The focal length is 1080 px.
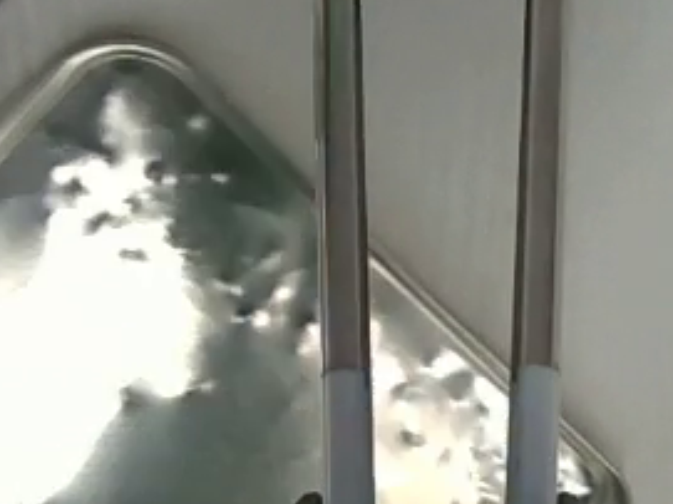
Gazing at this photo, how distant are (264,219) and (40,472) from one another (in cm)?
8.0

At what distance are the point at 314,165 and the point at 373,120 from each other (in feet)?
0.055

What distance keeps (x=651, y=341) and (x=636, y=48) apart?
7.5 cm

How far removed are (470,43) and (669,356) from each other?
0.099 m

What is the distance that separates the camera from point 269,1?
23.7 centimetres

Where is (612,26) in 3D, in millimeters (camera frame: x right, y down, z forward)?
(64, -52, 249)

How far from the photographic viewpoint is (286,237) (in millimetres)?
249

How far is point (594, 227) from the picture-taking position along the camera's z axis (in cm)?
26.2

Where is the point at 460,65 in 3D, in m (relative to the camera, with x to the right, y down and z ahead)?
(0.029, -0.042, 0.247)

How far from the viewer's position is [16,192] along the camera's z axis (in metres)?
0.238

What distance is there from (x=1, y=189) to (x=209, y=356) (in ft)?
0.189

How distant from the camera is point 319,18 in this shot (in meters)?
0.237

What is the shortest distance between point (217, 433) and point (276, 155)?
6.8 centimetres

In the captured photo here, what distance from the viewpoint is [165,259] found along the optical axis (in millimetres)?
247

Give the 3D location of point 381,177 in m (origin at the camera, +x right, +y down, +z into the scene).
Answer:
(0.011, -0.017, 0.251)

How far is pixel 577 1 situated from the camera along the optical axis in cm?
24.6

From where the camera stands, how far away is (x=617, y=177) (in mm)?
260

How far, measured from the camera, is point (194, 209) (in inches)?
9.63
